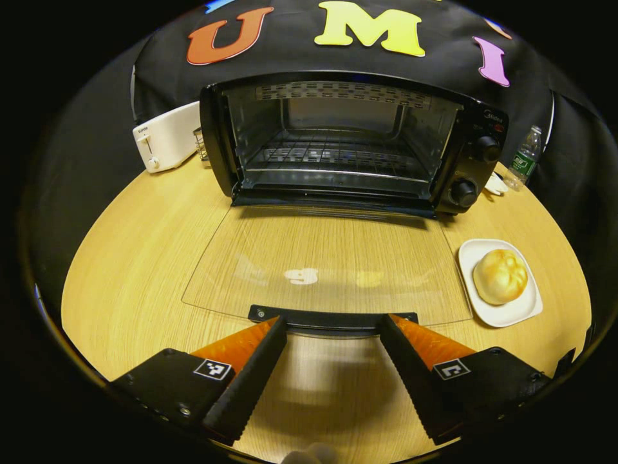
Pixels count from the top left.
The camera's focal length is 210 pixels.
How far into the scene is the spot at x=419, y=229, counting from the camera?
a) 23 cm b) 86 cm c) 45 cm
a
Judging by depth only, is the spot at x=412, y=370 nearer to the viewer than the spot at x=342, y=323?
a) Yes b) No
a
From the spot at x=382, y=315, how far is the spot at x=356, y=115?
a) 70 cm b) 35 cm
b
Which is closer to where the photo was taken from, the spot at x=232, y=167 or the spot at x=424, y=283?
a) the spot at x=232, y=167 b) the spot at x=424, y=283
b
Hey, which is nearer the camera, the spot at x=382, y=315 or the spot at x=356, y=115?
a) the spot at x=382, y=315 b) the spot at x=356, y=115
a
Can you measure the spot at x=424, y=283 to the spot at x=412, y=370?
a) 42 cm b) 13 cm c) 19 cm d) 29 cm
b
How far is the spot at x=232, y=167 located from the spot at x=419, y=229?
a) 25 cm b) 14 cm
a
